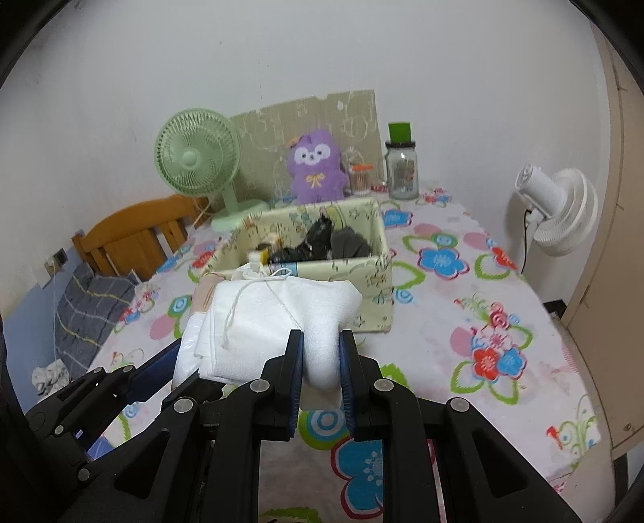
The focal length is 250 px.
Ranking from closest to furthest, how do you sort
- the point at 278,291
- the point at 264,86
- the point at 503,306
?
the point at 278,291 < the point at 503,306 < the point at 264,86

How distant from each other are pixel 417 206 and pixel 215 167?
454 millimetres

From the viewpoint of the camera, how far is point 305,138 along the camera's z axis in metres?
0.579

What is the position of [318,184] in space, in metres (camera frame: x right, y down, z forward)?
(-0.004, -0.213, 0.553)

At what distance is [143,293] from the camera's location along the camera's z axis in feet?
1.383

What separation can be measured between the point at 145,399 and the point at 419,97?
2.541 feet

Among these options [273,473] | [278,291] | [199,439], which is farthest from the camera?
[273,473]

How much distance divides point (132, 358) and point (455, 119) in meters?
0.909

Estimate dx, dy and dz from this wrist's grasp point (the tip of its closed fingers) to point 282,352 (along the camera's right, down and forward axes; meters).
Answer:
(-0.019, 0.000, -0.015)

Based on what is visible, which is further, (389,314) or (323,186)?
(323,186)

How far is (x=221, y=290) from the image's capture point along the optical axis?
13.3 cm

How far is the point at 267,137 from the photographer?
2.012 feet

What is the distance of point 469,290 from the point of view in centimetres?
28.4

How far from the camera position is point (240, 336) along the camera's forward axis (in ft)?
0.388

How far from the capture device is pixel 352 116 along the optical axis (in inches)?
22.06

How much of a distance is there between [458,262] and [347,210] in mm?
184

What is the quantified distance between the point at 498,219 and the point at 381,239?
2.391ft

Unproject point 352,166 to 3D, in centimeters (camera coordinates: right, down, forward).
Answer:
(8.5, -28.1, 59.2)

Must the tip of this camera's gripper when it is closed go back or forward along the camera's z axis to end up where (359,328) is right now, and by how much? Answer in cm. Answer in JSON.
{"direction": "forward", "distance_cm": 12.7}

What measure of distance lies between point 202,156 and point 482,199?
2.627 feet

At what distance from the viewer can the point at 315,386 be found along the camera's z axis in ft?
0.358

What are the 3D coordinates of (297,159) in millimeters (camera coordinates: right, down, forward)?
(-56, -290, 568)

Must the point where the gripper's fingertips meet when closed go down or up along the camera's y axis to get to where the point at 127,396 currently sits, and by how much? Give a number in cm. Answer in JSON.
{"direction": "down", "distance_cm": 2.9}

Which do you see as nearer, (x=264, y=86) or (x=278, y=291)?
(x=278, y=291)

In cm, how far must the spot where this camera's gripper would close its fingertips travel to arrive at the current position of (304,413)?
11.8

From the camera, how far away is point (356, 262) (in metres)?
0.209

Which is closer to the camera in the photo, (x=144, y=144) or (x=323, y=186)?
(x=323, y=186)
